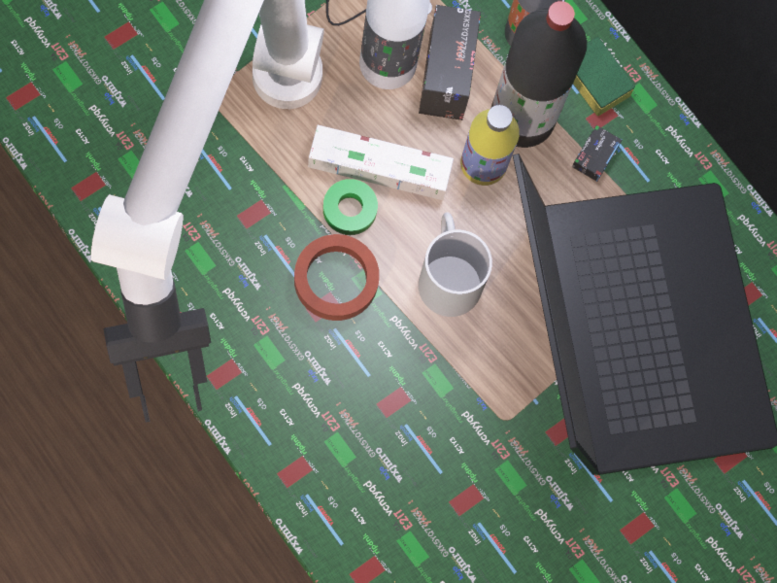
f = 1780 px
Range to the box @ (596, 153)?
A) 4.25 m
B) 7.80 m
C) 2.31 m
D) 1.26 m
C
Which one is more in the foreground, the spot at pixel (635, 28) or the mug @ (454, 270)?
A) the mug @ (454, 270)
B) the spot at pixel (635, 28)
A
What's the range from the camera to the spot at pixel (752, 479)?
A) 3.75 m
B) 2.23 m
B
